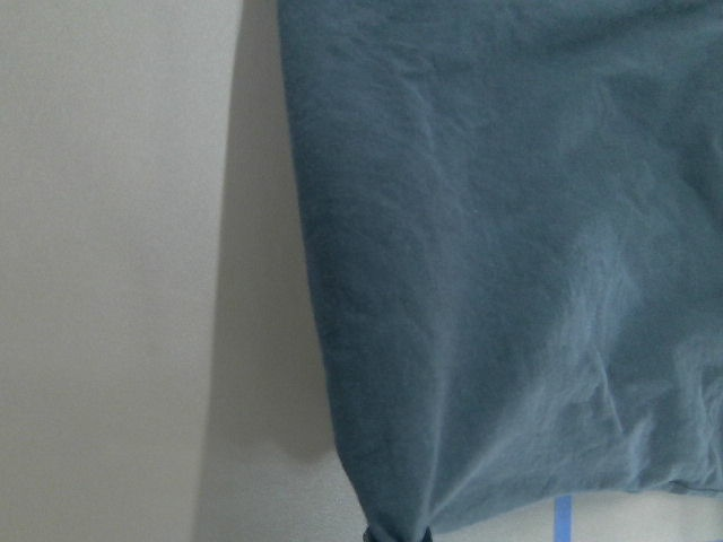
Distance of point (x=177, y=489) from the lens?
Estimated at 7 in.
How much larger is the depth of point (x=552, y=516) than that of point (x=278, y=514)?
Approximately 2 in.
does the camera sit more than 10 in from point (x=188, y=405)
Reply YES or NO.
NO
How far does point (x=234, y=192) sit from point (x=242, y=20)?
3 in
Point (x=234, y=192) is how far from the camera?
That's 8 in.
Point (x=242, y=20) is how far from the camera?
Its depth is about 8 in.
